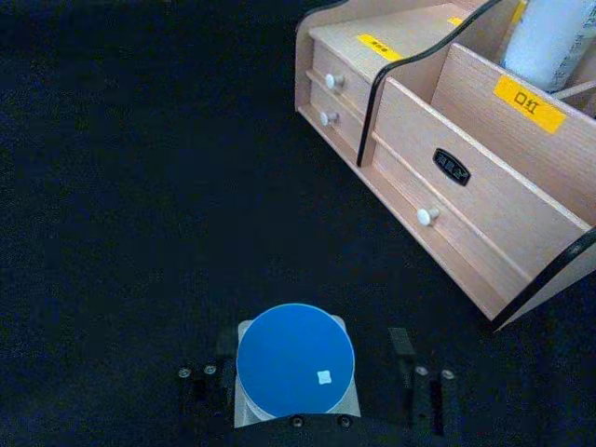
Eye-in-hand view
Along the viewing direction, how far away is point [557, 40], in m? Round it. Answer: 0.22
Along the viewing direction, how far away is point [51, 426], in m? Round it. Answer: 0.19
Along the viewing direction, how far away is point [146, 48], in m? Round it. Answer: 0.46
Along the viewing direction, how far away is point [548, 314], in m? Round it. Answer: 0.24
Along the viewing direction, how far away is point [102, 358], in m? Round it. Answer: 0.22
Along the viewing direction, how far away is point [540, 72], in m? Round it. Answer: 0.23
